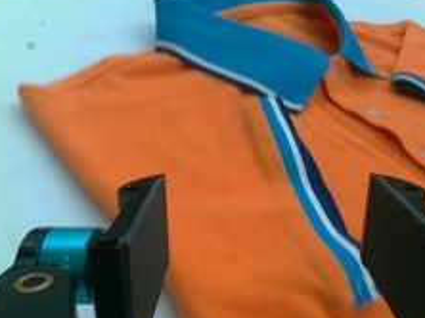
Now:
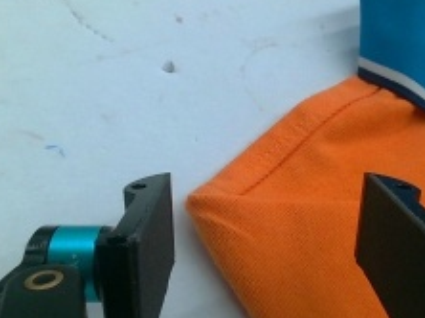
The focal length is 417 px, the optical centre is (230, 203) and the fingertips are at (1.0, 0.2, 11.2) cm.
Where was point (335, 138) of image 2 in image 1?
[126, 75]
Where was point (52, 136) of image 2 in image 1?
out of view
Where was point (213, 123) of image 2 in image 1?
[52, 70]
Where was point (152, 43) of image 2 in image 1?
[21, 34]
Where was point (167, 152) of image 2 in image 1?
[18, 78]
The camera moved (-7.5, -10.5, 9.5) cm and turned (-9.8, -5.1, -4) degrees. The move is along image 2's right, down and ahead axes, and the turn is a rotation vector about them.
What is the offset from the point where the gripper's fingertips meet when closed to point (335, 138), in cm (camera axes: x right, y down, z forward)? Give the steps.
Match in image 1: (126, 75)
Lens distortion: small
Without the rotation = (126, 75) rotated by (9.8, 5.1, 4) degrees = (171, -11)
Disparity in x = 171 - 335 = -164 px
Pixels from centre = 171 - 230 = -59 px
Depth = (focal length * move right - pixels from centre * move ahead) / disparity = (417 * (-7.5) - (-59) * 9.5) / (-164) = (-3127.5 - (-560.5)) / (-164) = -2567 / (-164) = 15.7 cm
Right of the camera = (x - centre x) * depth / focal length = (335 - 230) * 15.7 / 417 = 4.0 cm
Down from the camera = (y - centre y) * depth / focal length = (138 - 203) * 15.7 / 417 = -2.4 cm
Offset = (right, down, depth) - fingertips = (4.0, -2.4, 15.7) - (1.0, 0.2, 11.2) = (3.0, -2.6, 4.5) cm
Would the fingertips close on that exact spot? no
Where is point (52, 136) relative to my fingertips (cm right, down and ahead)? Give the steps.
Match in image 1: out of view, so can't triangulate
Estimated depth: about 14.0 cm
Right of the camera = (x - centre x) * depth / focal length = (52 - 230) * 14.0 / 417 = -6.0 cm
Down from the camera = (y - centre y) * depth / focal length = (136 - 203) * 14.0 / 417 = -2.2 cm
Offset = (right, down, depth) - fingertips = (-6.0, -2.2, 14.0) - (1.0, 0.2, 11.2) = (-7.0, -2.4, 2.8) cm
Would the fingertips close on that exact spot? no
